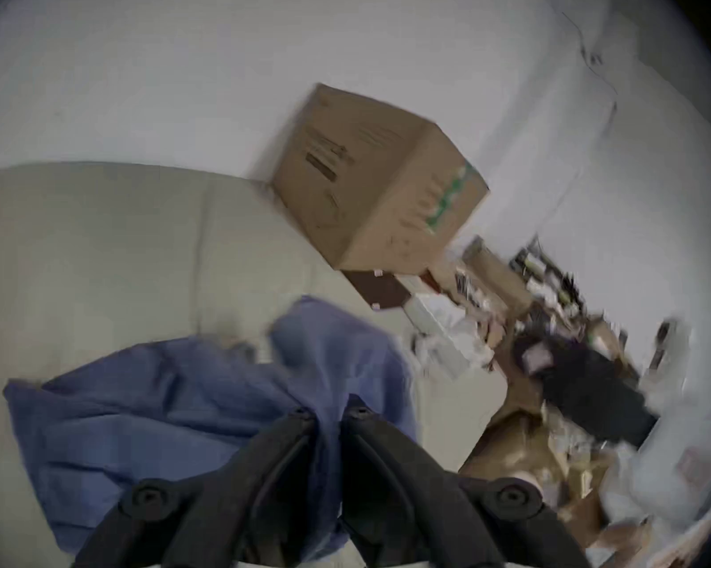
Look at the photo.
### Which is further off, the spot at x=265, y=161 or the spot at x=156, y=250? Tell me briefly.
The spot at x=265, y=161 sits farther back.

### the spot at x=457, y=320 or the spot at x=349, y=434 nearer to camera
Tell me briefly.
It looks like the spot at x=349, y=434 is nearer.

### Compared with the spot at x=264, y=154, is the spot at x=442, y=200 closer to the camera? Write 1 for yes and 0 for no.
1

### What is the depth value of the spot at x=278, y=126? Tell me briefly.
Looks like 875mm.

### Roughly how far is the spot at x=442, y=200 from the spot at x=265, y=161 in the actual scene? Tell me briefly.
739mm

